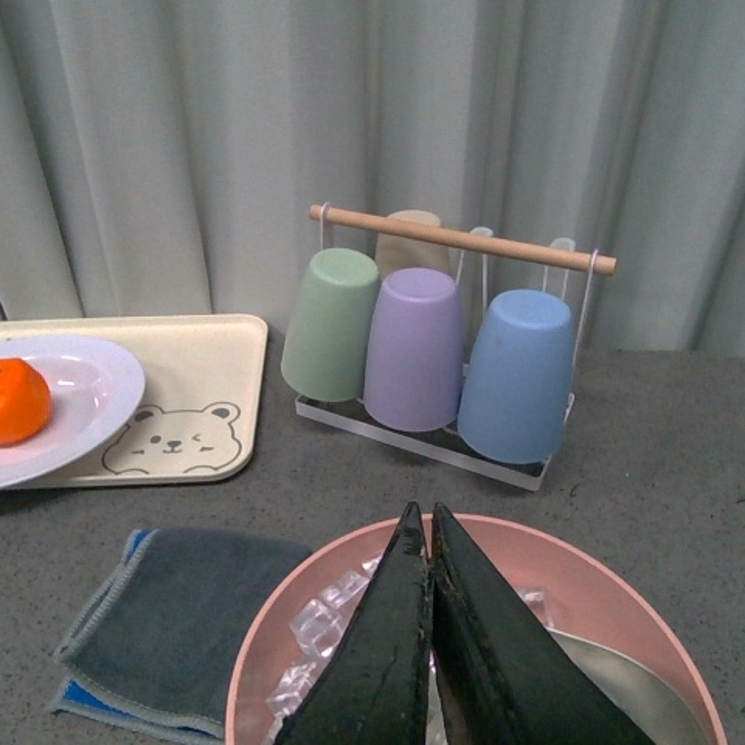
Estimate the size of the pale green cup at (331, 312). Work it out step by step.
Real span ≈ 12.2 cm
Edge pixels: (318, 399), (342, 249)
Span in the image = √((342 - 318)² + (399 - 249)²) = 152 px
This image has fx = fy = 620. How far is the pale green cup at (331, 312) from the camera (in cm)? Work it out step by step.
Depth = focal length · real span / span in the image = 620 · 12.2 / 152 = 49.8 cm
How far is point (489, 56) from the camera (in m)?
0.548
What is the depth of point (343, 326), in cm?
46.7
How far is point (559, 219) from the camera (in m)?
0.622
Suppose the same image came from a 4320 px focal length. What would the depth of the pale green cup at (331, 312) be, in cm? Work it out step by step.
Depth = focal length · real span / span in the image = 4320 · 12.2 / 152 = 346.7 cm
